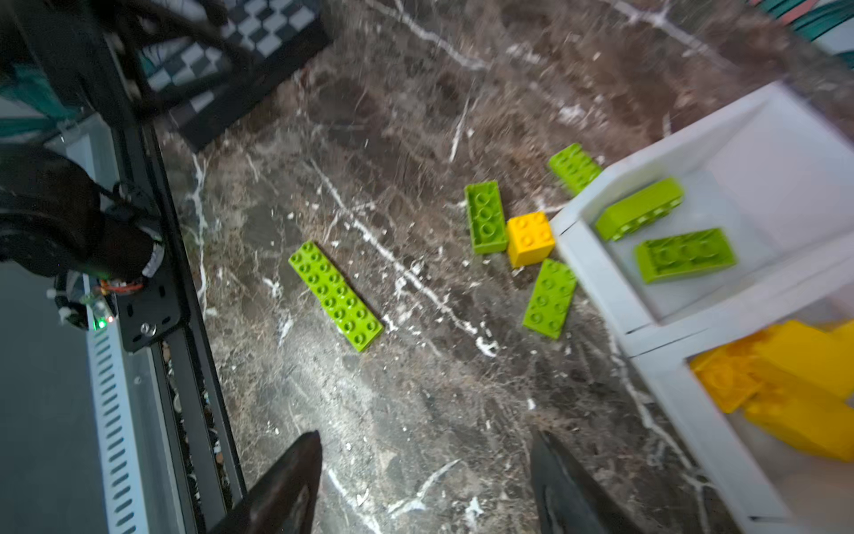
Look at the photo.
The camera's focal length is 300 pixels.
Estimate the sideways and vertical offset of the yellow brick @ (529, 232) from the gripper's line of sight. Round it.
Right by 4 inches; up by 0 inches

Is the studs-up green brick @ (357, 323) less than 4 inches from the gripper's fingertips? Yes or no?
No

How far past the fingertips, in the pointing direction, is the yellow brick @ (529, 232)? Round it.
7 inches

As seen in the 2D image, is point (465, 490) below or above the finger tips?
Below

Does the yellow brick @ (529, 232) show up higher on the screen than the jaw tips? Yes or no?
Yes

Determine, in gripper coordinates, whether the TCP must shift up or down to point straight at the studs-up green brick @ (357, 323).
Down

